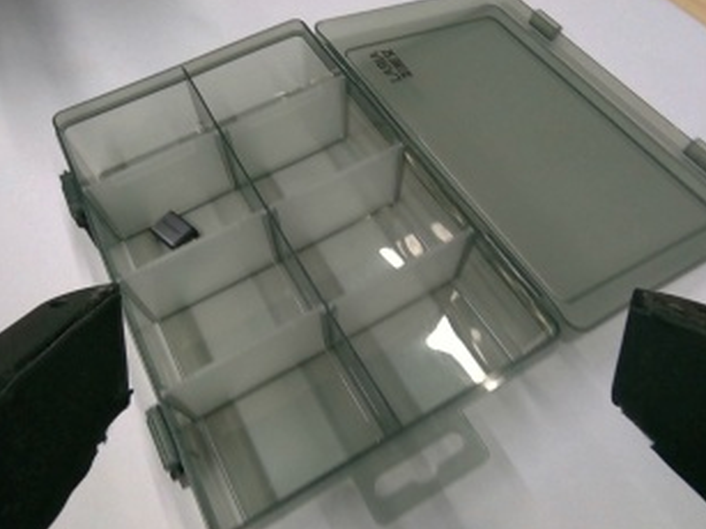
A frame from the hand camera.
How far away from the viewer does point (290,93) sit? ~0.281 m
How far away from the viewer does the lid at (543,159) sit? ~0.255 m
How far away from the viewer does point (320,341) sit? ~0.200 m
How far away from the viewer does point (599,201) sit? ~0.244 m
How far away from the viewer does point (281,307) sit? ~0.220 m
